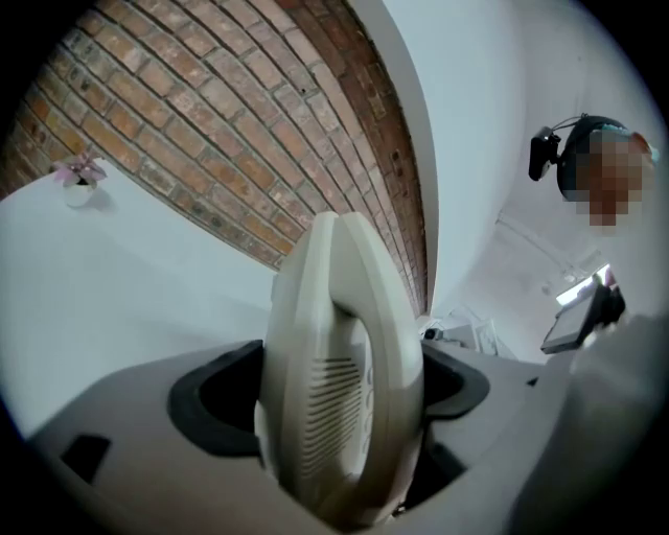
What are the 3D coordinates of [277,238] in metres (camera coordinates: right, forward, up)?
(-0.182, 0.483, 0.086)

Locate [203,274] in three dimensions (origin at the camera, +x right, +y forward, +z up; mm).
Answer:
(-283, 283, -18)

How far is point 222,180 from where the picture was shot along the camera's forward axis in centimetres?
30.8

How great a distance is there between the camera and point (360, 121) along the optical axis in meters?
0.366

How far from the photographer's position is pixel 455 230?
0.830 m

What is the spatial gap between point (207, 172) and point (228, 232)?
167 millimetres

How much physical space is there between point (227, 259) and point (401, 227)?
76.5 cm

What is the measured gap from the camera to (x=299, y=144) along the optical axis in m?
0.346

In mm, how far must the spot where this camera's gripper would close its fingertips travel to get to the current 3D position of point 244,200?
420

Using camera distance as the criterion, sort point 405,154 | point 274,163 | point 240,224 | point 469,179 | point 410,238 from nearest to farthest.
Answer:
point 274,163 < point 240,224 < point 405,154 < point 469,179 < point 410,238

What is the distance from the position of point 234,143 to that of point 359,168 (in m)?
0.366

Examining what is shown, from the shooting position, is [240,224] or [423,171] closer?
[240,224]

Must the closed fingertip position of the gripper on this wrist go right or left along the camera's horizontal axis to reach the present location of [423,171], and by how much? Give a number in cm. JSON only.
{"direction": "right", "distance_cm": 33.0}

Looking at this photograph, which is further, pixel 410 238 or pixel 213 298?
pixel 410 238

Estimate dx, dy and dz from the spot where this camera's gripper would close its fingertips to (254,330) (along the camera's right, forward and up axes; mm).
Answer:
(-190, 211, -94)

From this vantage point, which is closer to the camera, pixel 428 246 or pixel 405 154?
pixel 405 154

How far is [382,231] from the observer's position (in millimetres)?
711

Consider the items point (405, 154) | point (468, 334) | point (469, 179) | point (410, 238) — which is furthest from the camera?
point (410, 238)

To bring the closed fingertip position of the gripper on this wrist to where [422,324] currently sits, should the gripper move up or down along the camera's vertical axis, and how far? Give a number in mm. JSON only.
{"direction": "down", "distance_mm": 1043}

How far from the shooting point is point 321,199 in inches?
18.70

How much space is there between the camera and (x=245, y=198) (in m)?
0.363

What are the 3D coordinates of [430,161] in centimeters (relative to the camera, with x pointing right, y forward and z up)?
(32.6, 43.6, 35.9)

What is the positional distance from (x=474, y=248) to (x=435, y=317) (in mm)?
2093

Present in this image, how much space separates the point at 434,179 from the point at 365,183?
0.868 feet

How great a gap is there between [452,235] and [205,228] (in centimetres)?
119.0

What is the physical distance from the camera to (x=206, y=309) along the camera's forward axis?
0.841ft

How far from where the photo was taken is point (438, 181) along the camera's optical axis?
18.92 inches
